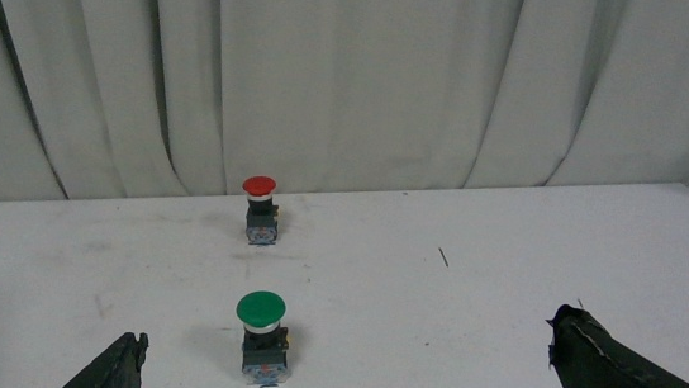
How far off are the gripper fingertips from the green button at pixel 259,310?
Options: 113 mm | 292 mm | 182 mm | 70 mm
292 mm

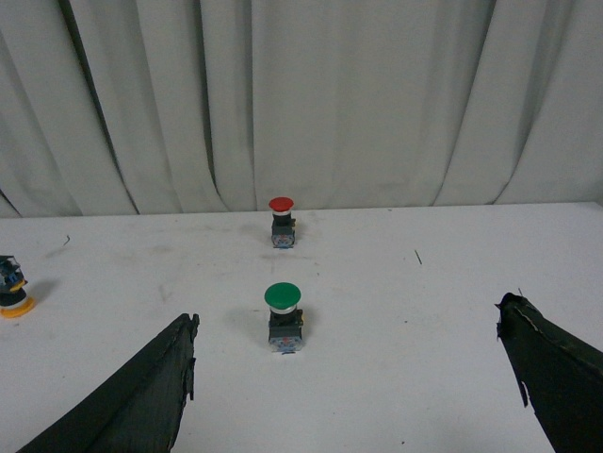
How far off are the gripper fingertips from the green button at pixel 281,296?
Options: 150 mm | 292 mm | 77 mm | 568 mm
292 mm

